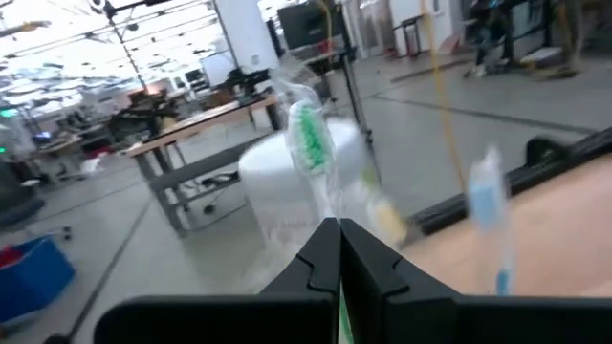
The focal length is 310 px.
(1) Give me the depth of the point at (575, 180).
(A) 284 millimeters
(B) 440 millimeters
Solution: B
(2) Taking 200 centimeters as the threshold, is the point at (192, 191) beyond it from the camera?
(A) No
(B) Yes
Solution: B
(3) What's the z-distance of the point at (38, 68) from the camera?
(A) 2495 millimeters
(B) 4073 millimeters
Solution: B
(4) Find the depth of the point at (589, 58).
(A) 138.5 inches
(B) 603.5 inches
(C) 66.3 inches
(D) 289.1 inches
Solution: A
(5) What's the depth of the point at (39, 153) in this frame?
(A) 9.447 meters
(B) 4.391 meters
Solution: B
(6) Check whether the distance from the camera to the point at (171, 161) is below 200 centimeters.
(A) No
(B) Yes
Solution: A
